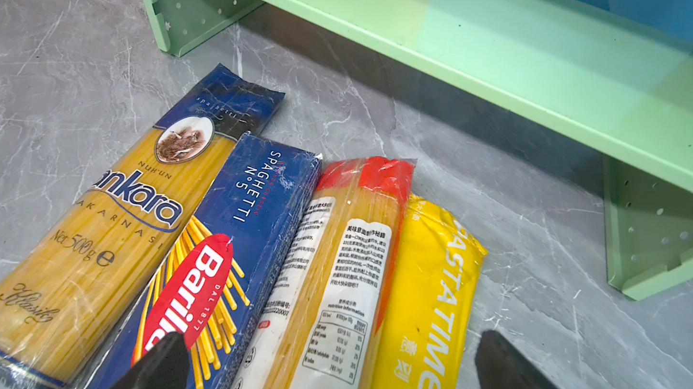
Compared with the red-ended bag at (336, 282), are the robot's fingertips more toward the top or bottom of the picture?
bottom
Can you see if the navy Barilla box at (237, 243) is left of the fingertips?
yep
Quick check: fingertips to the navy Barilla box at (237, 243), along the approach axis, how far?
~108 millimeters
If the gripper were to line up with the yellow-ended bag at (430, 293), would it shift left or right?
right
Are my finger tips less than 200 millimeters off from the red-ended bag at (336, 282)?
yep
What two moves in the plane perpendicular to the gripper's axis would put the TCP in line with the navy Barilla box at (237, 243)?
left 63 millimeters, then down 55 millimeters
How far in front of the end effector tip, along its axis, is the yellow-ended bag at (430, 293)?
~95 millimeters
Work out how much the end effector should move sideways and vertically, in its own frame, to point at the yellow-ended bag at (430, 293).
right 66 millimeters, then down 86 millimeters
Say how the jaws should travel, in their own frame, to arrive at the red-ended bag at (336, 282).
right 2 millimeters, then down 66 millimeters, then forward 87 millimeters
